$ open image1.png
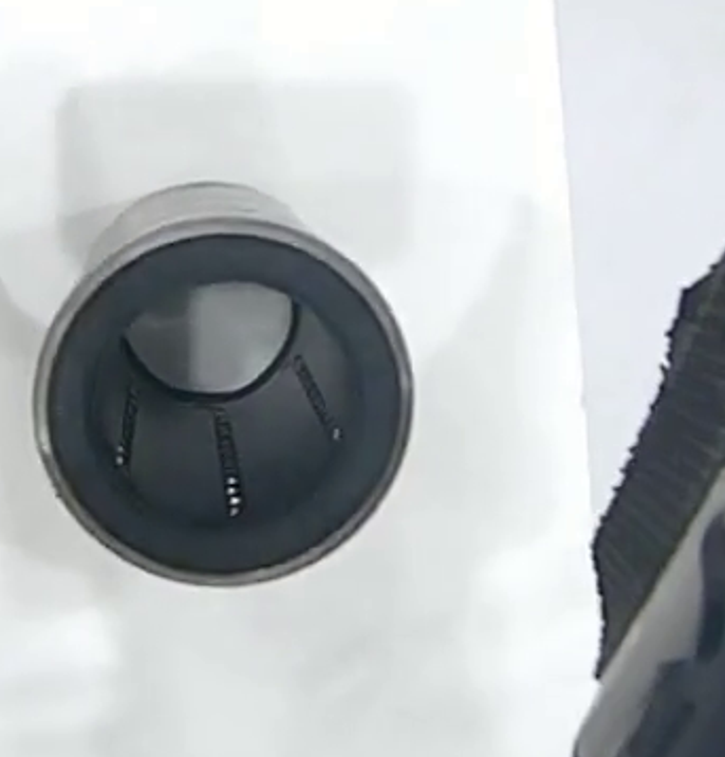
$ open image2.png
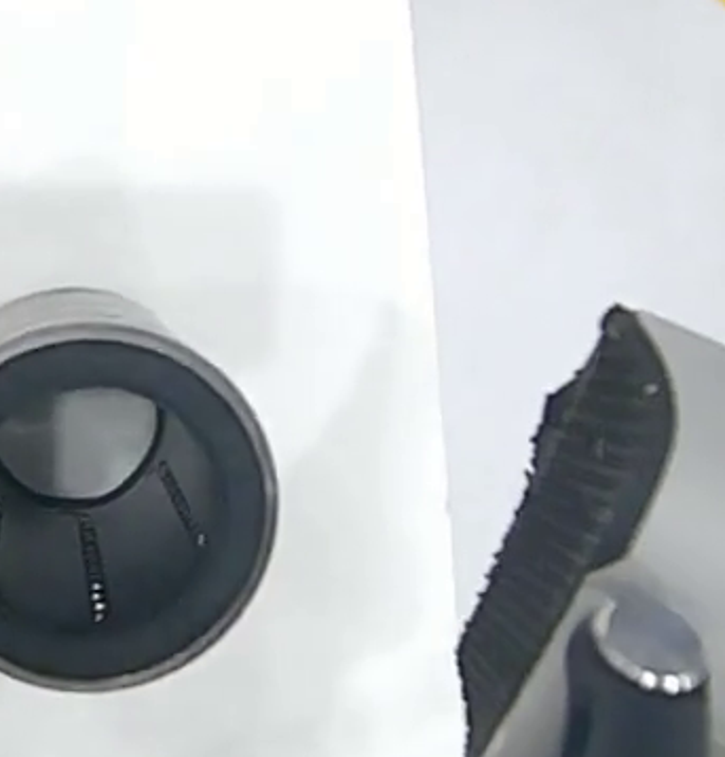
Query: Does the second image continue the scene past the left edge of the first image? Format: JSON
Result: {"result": "no"}
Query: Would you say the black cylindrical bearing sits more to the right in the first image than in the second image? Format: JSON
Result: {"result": "yes"}
